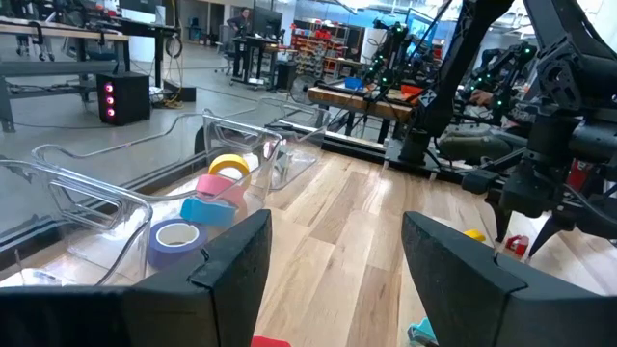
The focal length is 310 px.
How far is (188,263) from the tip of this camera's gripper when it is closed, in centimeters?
5.6

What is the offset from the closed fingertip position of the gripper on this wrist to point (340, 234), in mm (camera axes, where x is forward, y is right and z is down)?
(330, 32, 63)

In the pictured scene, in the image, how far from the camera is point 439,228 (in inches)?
3.50

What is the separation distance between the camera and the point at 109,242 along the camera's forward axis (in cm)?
34.6

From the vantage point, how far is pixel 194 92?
15.243ft

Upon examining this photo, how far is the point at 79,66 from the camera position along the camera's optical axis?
128.21 inches

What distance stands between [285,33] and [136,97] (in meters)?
2.281

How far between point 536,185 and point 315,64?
14.175 feet

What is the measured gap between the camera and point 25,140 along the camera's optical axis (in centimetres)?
261.5

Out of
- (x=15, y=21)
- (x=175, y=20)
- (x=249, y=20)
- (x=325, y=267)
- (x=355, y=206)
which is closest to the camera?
(x=325, y=267)

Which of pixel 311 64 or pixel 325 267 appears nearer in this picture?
pixel 325 267

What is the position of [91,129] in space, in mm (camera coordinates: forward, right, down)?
(3068, -2181, -462)

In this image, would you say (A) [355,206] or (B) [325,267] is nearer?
(B) [325,267]

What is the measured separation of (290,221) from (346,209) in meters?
0.108

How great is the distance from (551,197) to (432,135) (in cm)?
33.7

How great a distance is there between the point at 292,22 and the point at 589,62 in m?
4.610

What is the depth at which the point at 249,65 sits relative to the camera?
4.911 m

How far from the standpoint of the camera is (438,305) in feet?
0.273

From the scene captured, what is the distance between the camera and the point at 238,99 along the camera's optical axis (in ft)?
15.373

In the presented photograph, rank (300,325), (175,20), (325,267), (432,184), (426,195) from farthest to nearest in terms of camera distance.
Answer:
(175,20)
(432,184)
(426,195)
(325,267)
(300,325)

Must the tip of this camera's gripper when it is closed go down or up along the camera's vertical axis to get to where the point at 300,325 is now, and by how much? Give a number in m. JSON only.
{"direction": "down", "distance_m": 0.119}

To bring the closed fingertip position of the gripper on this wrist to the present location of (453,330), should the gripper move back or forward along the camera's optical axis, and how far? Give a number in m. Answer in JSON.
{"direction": "back", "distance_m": 0.033}

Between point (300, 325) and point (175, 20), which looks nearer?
point (300, 325)

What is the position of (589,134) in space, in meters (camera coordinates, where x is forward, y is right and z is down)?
(0.359, 0.324, -0.049)

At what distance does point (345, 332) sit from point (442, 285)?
0.785ft

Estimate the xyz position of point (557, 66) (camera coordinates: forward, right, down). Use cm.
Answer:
(38.8, 31.0, -13.8)

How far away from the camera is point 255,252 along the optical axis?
8.4 cm
